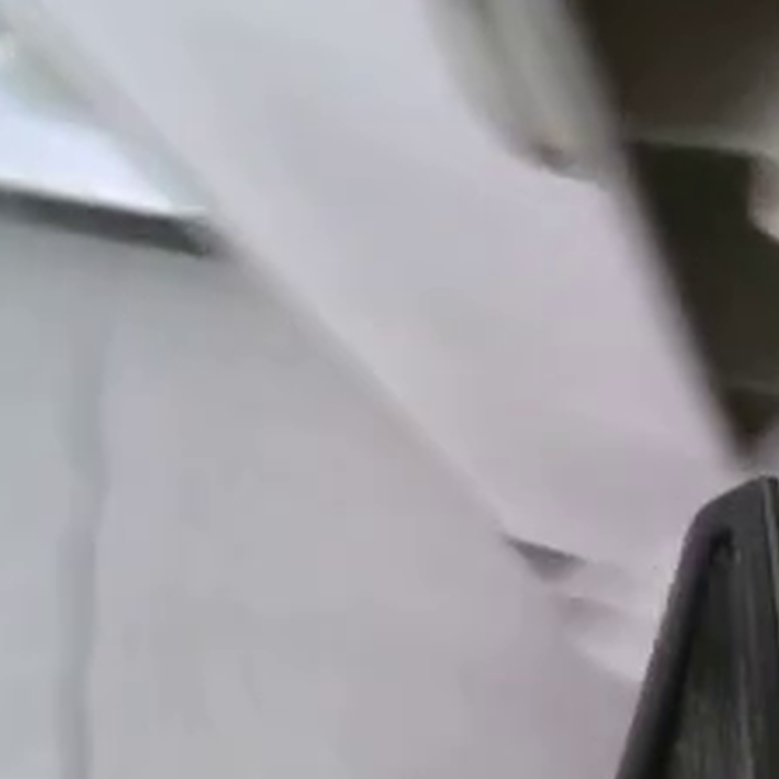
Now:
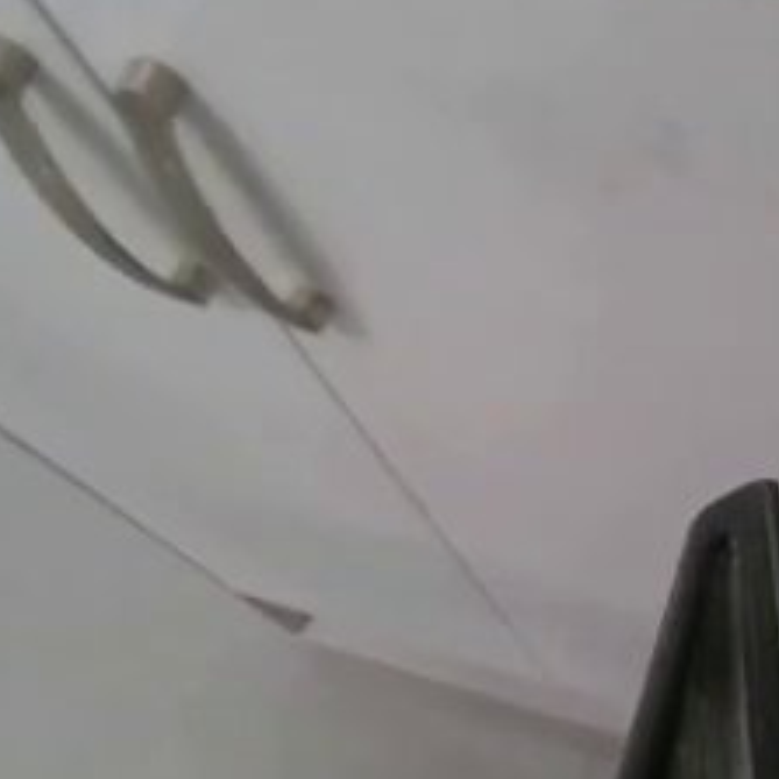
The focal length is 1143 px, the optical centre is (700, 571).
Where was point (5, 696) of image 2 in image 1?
[308, 640]
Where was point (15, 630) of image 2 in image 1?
[317, 583]
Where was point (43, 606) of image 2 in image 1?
[340, 562]
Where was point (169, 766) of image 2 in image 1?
[445, 699]
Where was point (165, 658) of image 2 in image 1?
[442, 604]
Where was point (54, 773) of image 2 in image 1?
[348, 706]
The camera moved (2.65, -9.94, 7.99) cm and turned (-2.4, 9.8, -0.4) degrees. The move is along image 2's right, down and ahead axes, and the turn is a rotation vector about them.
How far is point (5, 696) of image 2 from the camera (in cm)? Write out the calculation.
Same point in image 1: (308, 640)
Lens distortion: small
Corrected for the turn = (308, 640) rotated by (2.4, -9.8, 0.4) degrees = (74, 592)
Shift in y = 592 - 696 = -104 px
Pixels from centre = 592 - 571 = 21 px
Depth = (focal length * move down - pixels from centre * move ahead) / shift = (1143 * (-9.94) - 21 * 7.99) / (-104) = (-11361.42 - 167.79) / (-104) = -11529.21 / (-104) = 110.9 cm
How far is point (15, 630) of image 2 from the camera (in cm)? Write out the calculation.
Same point in image 1: (317, 583)
Lens distortion: small
Corrected for the turn = (317, 583) rotated by (2.4, -9.8, 0.4) degrees = (84, 530)
Shift in y = 530 - 630 = -100 px
Pixels from centre = 530 - 571 = -41 px
Depth = (focal length * move down - pixels from centre * move ahead) / shift = (1143 * (-9.94) - (-41) * 7.99) / (-100) = (-11361.42 - (-327.59)) / (-100) = -11033.83 / (-100) = 110.3 cm
